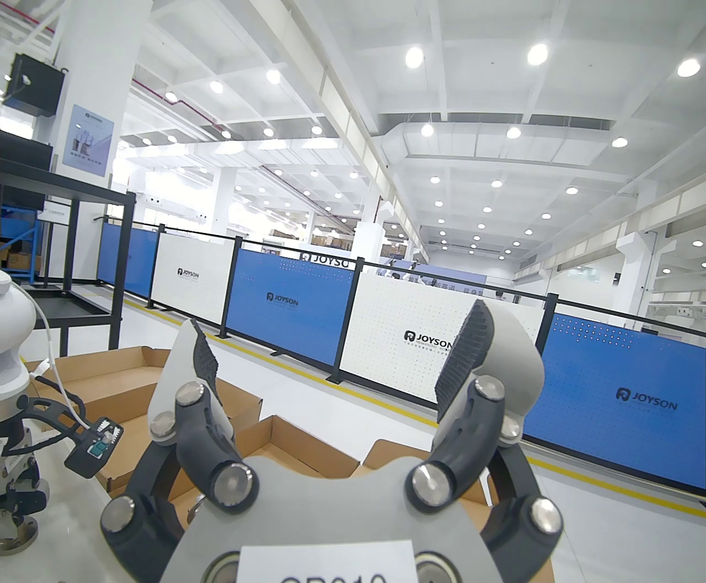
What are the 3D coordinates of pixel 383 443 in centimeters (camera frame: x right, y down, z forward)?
(7.2, 24.8, 43.8)

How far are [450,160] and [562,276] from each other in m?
4.40

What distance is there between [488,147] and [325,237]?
3628mm

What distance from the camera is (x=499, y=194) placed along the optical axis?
496.0 cm

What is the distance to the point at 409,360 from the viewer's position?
1970 mm

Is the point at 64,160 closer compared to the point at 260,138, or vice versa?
the point at 64,160

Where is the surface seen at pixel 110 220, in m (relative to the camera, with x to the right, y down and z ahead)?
(-2.703, -0.875, 3.037)

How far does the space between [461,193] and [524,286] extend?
3.22 meters

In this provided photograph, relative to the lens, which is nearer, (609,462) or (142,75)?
(609,462)

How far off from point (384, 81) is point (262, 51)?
4.821 ft

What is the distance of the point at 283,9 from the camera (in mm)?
2162

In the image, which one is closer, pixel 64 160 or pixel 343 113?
pixel 64 160

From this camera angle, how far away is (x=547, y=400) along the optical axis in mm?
1563

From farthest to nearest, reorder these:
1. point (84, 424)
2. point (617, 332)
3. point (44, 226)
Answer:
1. point (44, 226)
2. point (617, 332)
3. point (84, 424)

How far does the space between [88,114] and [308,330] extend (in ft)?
9.91

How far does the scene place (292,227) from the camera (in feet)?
20.96

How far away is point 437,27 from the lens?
2240 millimetres

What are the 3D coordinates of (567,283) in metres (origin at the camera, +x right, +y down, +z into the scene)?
(5.423, -0.254, 5.958)

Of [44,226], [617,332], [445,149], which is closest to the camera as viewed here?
[617,332]

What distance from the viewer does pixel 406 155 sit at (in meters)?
4.35

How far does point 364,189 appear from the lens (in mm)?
5733

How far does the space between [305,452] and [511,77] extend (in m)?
3.93

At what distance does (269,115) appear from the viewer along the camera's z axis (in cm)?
377.4
